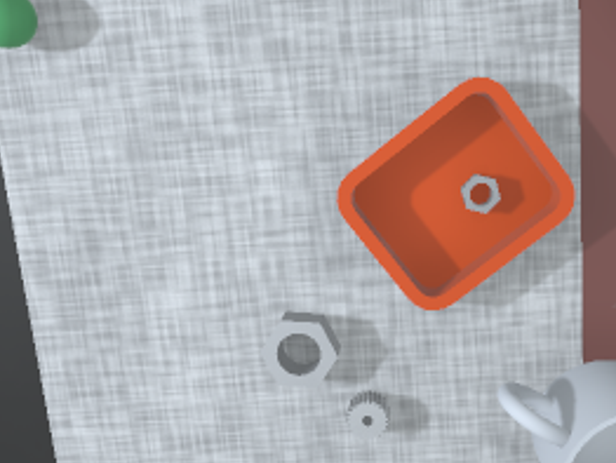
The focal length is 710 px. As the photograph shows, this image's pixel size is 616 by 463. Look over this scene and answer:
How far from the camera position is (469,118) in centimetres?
38.8

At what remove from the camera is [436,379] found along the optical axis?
0.414m

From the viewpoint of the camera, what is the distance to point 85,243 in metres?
0.430

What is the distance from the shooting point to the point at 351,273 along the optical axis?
0.412 meters

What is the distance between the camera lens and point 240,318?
0.425m

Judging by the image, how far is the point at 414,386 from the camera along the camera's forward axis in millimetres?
417

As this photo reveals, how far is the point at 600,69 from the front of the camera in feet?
1.241

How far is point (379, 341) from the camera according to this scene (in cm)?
41.6
